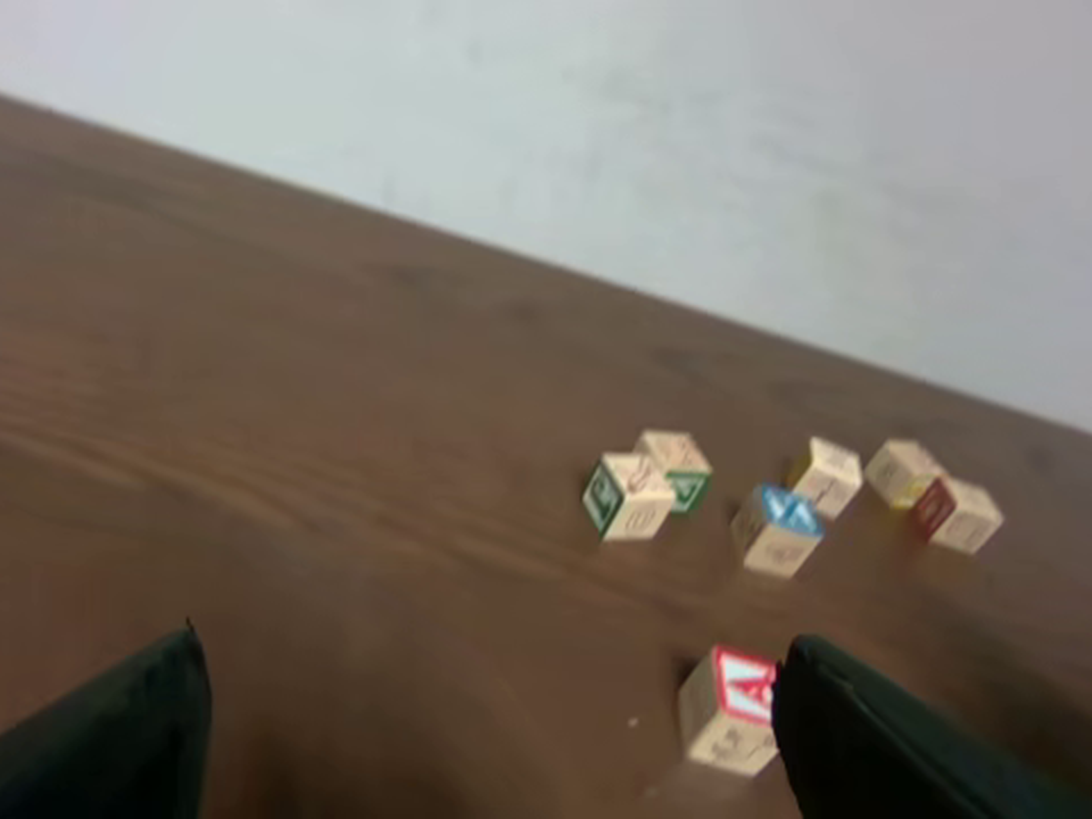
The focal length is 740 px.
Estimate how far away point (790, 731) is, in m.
0.09
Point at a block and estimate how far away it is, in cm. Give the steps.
Position in the image: (724, 701)
Edges: (725, 649), (729, 769)
Apparent size = √((729 − 725)² + (769 − 649)²) = 120 px
Actual size ≈ 4.4 cm
Distance from the camera = focal length × actual size / apparent size = 740 × 4.4 / 120 = 27.1 cm
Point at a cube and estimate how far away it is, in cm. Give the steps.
Position in the image: (667, 447)
Edges: (654, 430), (699, 499)
Apparent size = √((699 − 654)² + (499 − 430)²) = 82 px
Actual size ≈ 4.2 cm
Distance from the camera = focal length × actual size / apparent size = 740 × 4.2 / 82 = 37.9 cm
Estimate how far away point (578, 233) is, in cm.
58.8
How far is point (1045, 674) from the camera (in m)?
0.38
